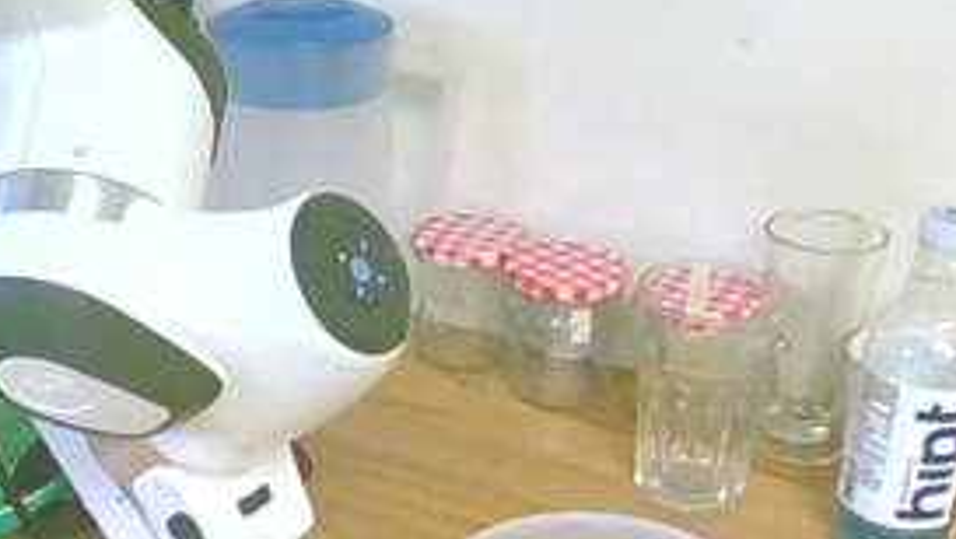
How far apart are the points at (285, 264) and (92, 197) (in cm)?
7.6
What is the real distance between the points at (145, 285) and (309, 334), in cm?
6.3
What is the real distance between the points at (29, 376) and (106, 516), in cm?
19.2
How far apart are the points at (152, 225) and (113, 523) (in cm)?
23.0
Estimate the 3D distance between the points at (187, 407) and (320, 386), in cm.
5.3
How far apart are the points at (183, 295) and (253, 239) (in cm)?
3.4
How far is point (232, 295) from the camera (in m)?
0.507
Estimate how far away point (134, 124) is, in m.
0.526
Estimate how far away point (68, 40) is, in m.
0.529
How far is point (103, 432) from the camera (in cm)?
54.5
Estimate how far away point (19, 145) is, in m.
0.515
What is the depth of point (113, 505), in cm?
68.5
